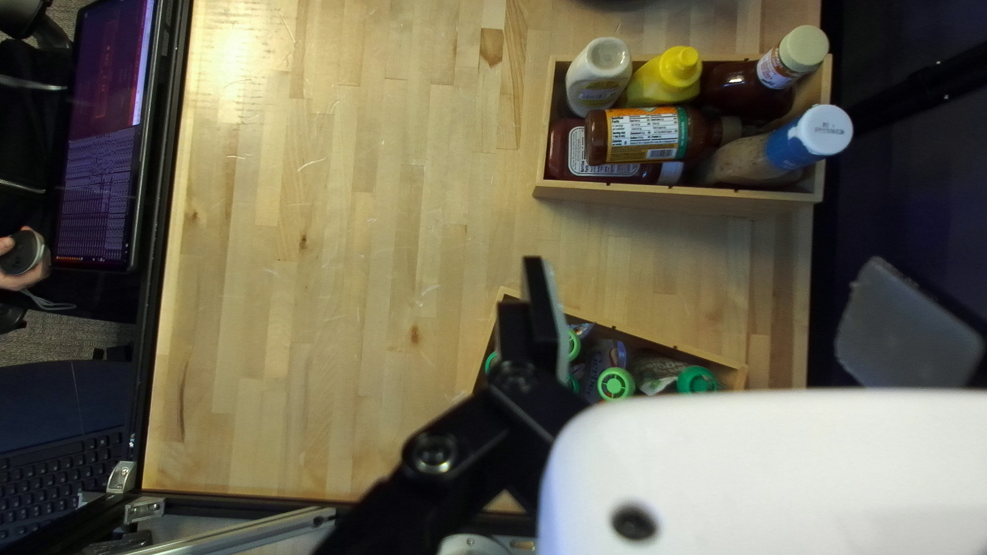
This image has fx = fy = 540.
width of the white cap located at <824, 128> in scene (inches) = 1.7
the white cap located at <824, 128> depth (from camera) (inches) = 16.8
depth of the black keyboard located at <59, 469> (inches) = 31.6
